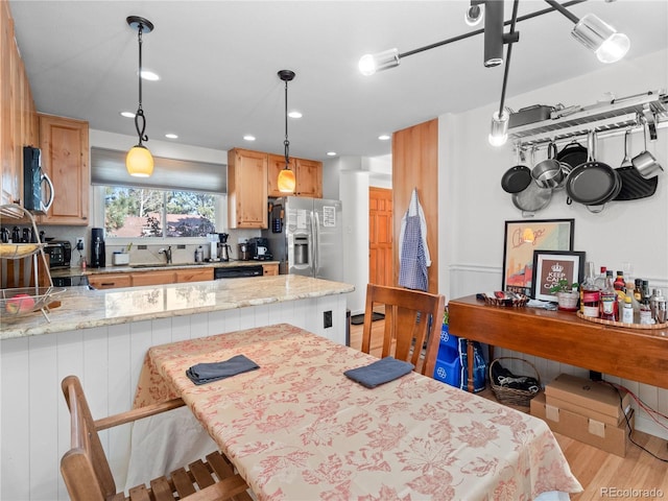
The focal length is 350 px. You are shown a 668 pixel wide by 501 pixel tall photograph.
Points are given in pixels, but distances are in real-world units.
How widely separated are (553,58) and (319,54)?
154cm

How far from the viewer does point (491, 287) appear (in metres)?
3.07

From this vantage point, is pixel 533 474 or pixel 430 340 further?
pixel 430 340

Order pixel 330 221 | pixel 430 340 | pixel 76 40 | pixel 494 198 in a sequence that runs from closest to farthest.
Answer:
pixel 430 340, pixel 76 40, pixel 494 198, pixel 330 221

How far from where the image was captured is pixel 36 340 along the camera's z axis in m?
1.33

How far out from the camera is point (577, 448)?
6.90 feet

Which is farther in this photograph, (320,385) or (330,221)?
(330,221)

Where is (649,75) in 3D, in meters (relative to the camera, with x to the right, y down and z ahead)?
(2.04, -1.13, 2.24)

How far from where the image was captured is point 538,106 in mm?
2420

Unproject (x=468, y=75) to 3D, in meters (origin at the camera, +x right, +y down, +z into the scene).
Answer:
(0.97, -1.27, 2.52)

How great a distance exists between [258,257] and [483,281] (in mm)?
2865

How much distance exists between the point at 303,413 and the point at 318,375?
0.26 m

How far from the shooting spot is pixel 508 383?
2.66 metres

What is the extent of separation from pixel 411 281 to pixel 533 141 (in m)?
1.58

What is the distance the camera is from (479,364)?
283 cm

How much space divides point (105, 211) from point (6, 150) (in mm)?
2596

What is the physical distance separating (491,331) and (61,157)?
4.13 metres

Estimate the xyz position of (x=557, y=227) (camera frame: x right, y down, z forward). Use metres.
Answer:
(1.69, -0.18, 2.63)

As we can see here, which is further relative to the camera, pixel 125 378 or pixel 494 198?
pixel 494 198

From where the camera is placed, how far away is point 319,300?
2.19 metres

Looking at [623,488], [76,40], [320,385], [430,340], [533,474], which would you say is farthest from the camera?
[76,40]

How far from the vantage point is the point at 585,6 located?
1782 mm

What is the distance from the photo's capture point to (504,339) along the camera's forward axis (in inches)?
93.9
